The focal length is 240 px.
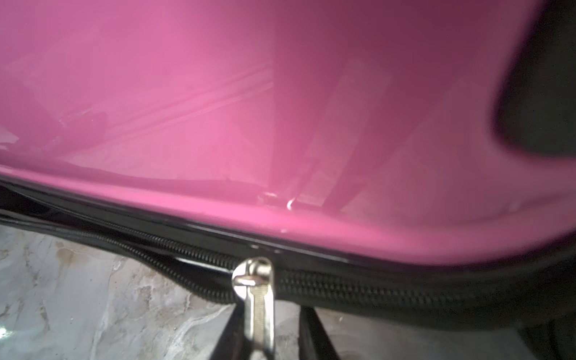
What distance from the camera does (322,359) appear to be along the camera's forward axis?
0.068 m

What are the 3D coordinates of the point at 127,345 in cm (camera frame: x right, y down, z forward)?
(-13.2, 12.7, 19.4)

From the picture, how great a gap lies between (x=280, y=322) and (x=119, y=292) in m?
0.157

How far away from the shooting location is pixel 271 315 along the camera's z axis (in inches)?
3.34

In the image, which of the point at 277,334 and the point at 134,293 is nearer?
the point at 277,334

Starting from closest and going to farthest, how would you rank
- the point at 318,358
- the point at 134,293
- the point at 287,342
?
the point at 318,358 < the point at 287,342 < the point at 134,293

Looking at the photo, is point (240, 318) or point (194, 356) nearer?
point (240, 318)

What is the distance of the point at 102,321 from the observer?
210 mm

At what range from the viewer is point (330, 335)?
16.5cm

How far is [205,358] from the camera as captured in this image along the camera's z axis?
0.578ft

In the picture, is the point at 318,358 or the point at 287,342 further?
the point at 287,342

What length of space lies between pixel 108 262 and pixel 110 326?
59 millimetres

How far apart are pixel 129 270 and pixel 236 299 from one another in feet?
0.621

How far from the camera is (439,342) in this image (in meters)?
0.151

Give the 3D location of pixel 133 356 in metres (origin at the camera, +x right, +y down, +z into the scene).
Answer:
(-0.124, 0.131, 0.189)

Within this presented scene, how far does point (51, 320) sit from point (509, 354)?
360 millimetres

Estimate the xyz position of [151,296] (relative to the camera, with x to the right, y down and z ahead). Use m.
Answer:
(-0.121, 0.095, 0.209)

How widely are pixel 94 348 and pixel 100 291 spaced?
0.044 metres

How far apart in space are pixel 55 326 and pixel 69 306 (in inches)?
0.69

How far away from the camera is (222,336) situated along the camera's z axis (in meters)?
0.075

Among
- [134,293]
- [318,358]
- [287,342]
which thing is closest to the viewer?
[318,358]

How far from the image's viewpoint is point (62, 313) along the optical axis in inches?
8.81

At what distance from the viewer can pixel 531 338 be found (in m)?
0.142
